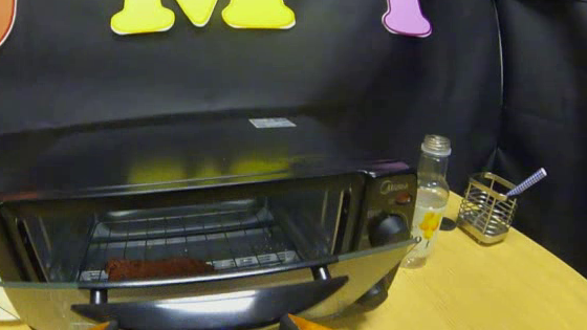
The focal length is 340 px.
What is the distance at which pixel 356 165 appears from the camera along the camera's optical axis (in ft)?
0.783

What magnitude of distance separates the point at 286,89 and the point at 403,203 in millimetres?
379

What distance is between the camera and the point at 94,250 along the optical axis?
1.022 feet

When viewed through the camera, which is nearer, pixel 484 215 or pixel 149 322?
pixel 149 322

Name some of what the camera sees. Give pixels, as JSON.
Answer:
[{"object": "wire holder", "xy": [487, 206]}, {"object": "clear bottle", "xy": [431, 200]}]

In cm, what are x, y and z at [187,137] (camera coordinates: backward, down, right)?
(-51.4, -5.1, -16.8)

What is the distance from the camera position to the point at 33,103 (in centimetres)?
39.4

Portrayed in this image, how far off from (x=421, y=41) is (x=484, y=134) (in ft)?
1.160

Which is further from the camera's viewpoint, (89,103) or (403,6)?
(403,6)

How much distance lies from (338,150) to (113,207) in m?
0.512

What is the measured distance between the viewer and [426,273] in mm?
396

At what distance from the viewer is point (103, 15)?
1.355ft

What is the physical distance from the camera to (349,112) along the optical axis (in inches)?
24.92

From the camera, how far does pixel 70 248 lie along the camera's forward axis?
251mm

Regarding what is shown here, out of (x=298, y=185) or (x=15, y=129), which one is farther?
(x=15, y=129)

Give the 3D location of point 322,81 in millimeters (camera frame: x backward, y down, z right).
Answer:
(-591, -170, 58)

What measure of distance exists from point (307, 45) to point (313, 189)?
16.93 inches

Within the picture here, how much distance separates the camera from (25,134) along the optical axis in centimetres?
39.9
